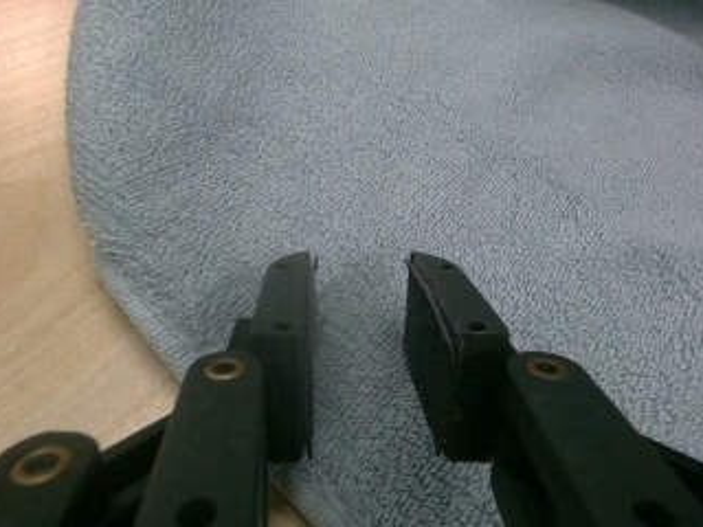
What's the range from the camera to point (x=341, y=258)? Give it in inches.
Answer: 4.4
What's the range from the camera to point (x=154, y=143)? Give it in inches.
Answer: 4.4
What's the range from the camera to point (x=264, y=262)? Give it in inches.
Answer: 4.1
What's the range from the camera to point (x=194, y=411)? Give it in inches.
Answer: 2.3
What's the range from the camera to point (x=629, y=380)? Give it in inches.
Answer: 4.4
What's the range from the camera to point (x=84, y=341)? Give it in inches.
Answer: 4.0
